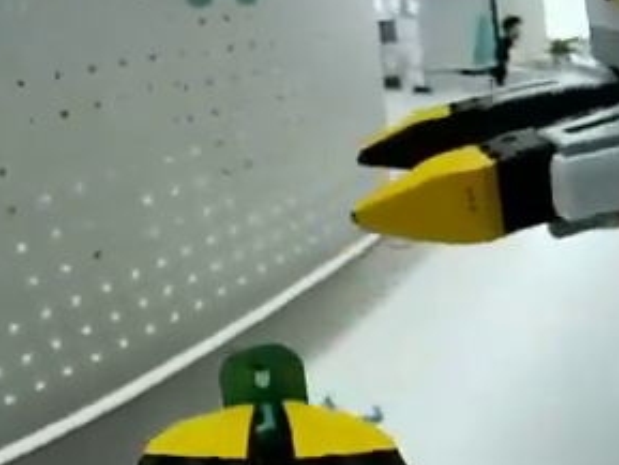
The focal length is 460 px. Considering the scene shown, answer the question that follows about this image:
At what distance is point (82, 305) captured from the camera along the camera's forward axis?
297 mm

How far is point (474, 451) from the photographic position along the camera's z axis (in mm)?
266

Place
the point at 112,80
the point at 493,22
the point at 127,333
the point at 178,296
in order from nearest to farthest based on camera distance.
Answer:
the point at 112,80 < the point at 127,333 < the point at 178,296 < the point at 493,22

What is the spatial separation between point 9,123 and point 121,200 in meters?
0.100

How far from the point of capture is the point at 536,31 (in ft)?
14.198

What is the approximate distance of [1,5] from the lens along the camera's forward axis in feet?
0.677

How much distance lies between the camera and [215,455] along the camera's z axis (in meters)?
0.082

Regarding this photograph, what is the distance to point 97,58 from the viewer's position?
0.883 feet

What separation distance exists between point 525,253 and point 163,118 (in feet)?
1.403

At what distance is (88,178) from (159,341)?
0.492ft

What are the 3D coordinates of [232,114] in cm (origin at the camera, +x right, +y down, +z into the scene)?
(-6.4, -9.9, 37.1)

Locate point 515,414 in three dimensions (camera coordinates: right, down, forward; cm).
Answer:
(15.1, 13.3, 28.9)

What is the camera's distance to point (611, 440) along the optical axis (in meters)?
0.242

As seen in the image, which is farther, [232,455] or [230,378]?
[230,378]

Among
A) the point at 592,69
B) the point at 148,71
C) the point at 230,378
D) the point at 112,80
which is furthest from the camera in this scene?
the point at 148,71

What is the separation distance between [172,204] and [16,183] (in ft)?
0.415

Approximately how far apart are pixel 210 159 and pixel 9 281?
186mm

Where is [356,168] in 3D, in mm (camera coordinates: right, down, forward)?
(56, -74, 529)

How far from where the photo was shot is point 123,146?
0.984ft

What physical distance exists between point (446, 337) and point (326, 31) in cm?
32.5

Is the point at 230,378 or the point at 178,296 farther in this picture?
the point at 178,296

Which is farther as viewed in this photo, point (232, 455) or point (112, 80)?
point (112, 80)

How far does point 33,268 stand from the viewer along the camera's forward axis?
0.263 metres
